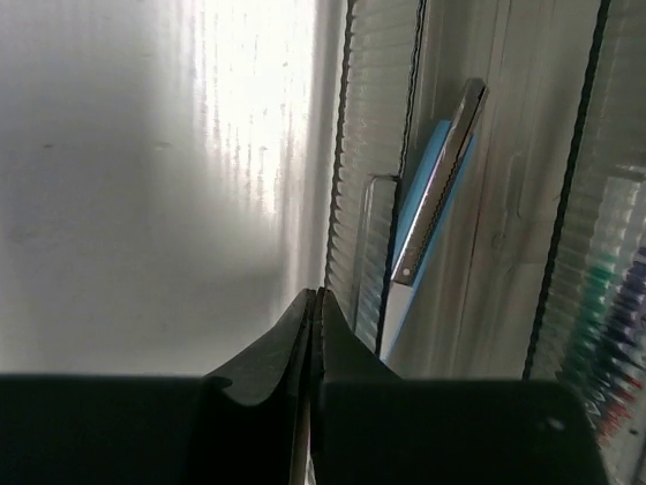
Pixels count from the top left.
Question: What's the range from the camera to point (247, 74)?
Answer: 15 centimeters

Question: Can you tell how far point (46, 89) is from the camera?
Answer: 14 centimeters

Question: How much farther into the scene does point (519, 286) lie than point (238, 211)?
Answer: 5 centimeters

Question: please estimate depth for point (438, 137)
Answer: 17 centimeters

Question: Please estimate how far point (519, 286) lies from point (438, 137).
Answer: 9 centimeters

